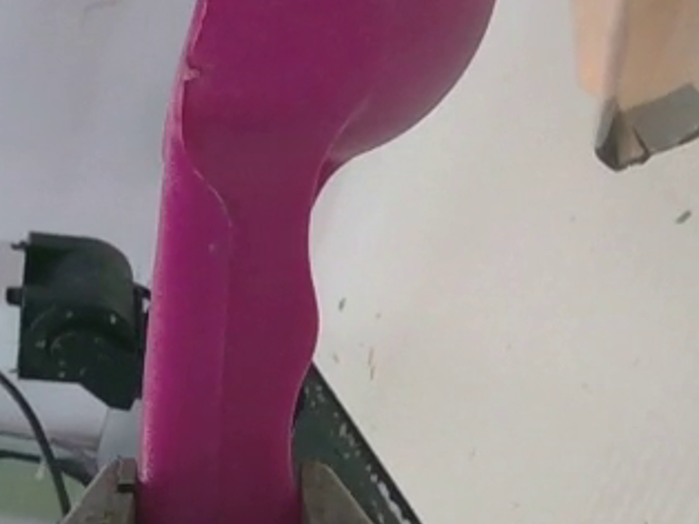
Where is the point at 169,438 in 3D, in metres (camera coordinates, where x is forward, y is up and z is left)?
(0.123, -0.023, 0.024)

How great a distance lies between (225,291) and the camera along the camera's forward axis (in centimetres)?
12.8

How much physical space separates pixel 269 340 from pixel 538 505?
224 millimetres

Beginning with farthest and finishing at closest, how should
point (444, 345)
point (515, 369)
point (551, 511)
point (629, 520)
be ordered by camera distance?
point (444, 345) > point (515, 369) > point (551, 511) > point (629, 520)

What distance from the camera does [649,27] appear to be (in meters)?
0.27

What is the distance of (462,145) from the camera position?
17.16 inches

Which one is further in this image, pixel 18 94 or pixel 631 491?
pixel 18 94

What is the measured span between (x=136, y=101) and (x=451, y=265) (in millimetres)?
500

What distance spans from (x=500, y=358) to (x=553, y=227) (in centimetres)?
5.2

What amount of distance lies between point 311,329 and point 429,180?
0.33 m

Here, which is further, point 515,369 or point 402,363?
point 402,363

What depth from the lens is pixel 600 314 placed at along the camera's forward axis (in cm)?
32.7

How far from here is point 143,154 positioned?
85.6 centimetres

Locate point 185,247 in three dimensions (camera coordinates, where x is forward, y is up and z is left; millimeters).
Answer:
(129, 2, 22)

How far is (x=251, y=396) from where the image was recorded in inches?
4.95

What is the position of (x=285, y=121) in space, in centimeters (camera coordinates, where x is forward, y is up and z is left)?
(13.4, 1.9, 0.9)

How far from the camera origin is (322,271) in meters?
0.54

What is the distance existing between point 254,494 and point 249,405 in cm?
1.2

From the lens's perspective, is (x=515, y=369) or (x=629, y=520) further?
(x=515, y=369)

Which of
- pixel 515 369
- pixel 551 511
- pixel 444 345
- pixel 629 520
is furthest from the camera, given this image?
pixel 444 345

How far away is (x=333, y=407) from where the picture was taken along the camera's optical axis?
0.48m

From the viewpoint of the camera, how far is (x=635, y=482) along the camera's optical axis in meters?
0.29

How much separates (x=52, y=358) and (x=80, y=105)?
360 mm
